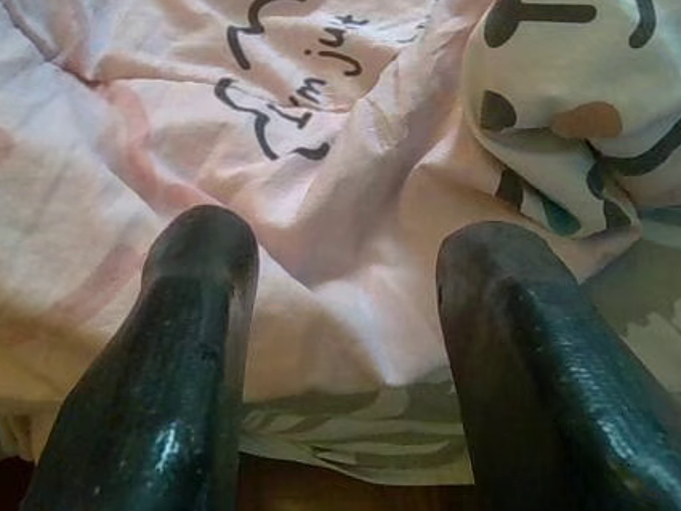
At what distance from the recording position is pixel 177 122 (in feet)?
0.82

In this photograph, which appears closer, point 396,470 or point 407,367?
point 407,367

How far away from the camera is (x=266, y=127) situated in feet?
0.86

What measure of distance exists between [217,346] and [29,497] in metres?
0.02

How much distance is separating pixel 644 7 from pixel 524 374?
16.6cm

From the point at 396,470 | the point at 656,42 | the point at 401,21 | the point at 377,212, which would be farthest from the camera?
the point at 396,470

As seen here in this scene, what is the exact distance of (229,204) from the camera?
23.6 cm

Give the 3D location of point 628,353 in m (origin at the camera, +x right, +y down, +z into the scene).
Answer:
(0.030, 0.010, 0.069)

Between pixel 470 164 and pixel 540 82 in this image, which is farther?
pixel 470 164

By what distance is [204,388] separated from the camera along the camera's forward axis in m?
0.06

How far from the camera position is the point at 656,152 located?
21.4cm

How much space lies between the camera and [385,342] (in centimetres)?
23.3

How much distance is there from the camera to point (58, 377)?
0.21 metres

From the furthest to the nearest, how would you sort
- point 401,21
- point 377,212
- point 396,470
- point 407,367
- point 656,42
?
1. point 396,470
2. point 401,21
3. point 377,212
4. point 407,367
5. point 656,42

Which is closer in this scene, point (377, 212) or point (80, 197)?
point (80, 197)

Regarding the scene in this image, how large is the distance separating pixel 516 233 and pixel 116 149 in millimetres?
180

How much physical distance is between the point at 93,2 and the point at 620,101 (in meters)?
0.22

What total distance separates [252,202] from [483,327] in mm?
163

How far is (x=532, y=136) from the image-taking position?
21.9cm

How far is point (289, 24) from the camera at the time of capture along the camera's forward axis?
0.964 ft

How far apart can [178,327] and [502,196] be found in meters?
0.19

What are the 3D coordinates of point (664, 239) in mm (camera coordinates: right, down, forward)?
(130, -7, 266)

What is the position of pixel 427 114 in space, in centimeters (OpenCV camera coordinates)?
(3.2, -5.4, 24.4)
